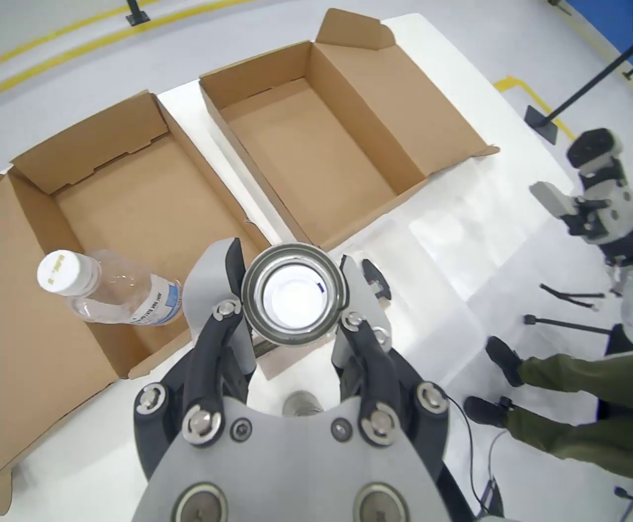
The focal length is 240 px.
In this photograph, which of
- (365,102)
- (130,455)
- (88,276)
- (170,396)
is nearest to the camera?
(170,396)

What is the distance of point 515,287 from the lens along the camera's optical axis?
1.263m

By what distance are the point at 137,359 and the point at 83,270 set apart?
179mm

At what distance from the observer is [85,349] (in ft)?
0.792

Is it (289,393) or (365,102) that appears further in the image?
(365,102)

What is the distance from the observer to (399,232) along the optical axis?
0.301 m

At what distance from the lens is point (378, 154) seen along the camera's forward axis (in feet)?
1.331

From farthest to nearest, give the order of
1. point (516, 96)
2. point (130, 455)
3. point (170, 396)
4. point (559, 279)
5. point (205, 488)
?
point (516, 96)
point (559, 279)
point (130, 455)
point (170, 396)
point (205, 488)

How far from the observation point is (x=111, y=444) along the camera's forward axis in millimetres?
274

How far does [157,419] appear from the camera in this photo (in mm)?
65

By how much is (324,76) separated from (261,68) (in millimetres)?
111

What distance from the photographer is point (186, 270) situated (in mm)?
335

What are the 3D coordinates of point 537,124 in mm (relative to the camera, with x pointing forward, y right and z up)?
(1732, 1917, 1123)

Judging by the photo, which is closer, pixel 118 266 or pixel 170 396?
pixel 170 396

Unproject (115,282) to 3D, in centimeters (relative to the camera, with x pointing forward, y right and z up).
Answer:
(18.3, -14.6, -1.4)

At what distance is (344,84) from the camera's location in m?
0.386

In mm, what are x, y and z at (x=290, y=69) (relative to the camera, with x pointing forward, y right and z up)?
(415, -17, 353)

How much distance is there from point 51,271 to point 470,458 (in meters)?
1.071

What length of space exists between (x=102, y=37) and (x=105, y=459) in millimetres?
2282

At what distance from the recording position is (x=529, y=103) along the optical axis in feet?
5.926

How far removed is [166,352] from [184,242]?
15.7 cm

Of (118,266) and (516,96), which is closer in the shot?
(118,266)

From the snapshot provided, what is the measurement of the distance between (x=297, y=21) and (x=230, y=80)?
1.889 metres
